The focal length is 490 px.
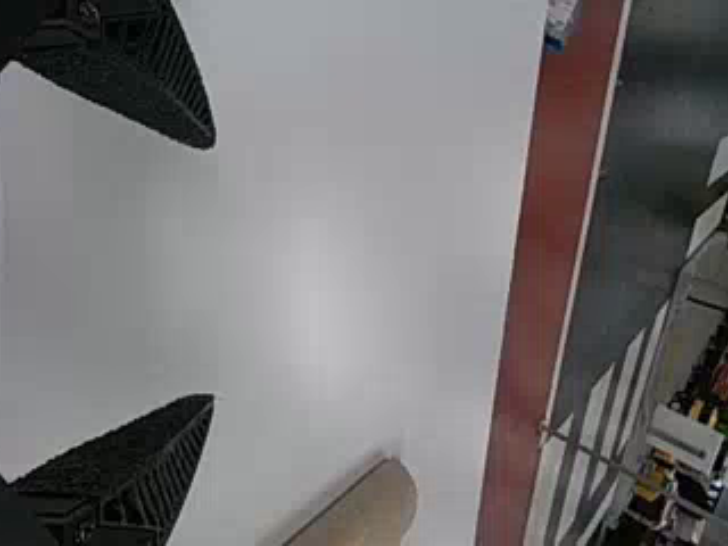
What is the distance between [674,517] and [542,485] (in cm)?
527.8

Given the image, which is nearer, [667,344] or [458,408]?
[458,408]

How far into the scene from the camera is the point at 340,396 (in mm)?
430

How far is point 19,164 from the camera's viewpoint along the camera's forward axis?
0.797 feet

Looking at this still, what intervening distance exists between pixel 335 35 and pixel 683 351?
8.890m

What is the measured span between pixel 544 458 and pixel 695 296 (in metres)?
3.769

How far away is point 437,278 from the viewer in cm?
46.8

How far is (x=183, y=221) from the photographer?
291mm

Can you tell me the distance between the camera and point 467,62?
39.9 cm

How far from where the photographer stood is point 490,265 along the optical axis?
1.718 ft

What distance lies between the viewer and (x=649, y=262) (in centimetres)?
447.4

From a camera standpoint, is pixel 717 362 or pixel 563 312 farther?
pixel 717 362

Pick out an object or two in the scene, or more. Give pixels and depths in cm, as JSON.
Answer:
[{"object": "towel", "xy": [376, 506], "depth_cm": 47.1}]

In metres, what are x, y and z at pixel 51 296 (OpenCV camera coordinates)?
(-0.157, 0.012, 0.263)

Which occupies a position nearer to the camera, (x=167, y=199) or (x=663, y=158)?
(x=167, y=199)

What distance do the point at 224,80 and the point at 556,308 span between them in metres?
3.009

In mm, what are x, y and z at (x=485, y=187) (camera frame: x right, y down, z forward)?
(119, -83, 471)

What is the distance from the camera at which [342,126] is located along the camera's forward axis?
341 mm
